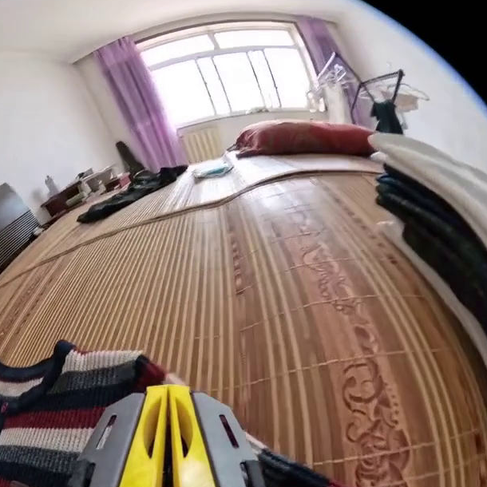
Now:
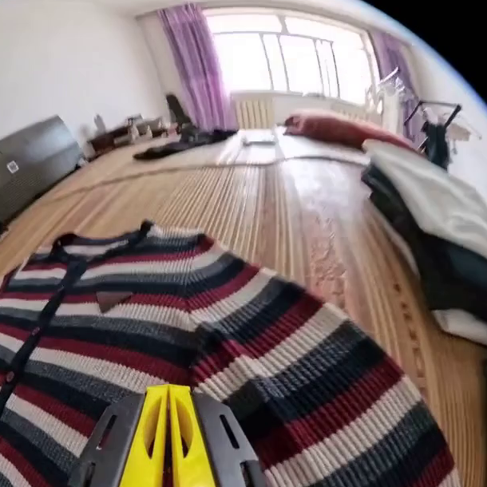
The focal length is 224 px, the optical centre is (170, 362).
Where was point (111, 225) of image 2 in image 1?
[45, 328]
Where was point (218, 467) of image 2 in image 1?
on the gripper
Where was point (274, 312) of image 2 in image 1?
out of view
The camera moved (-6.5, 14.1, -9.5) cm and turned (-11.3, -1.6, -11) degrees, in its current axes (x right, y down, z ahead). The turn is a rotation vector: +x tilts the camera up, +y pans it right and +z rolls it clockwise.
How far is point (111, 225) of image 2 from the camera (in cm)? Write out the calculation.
In image 1: (45, 328)
Lens distortion: too large to triangulate
Depth by eye ≈ 47.3 cm
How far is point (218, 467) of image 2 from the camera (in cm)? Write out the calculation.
In image 1: it moves with the camera, so can't triangulate
Depth by eye ≈ 6.8 cm
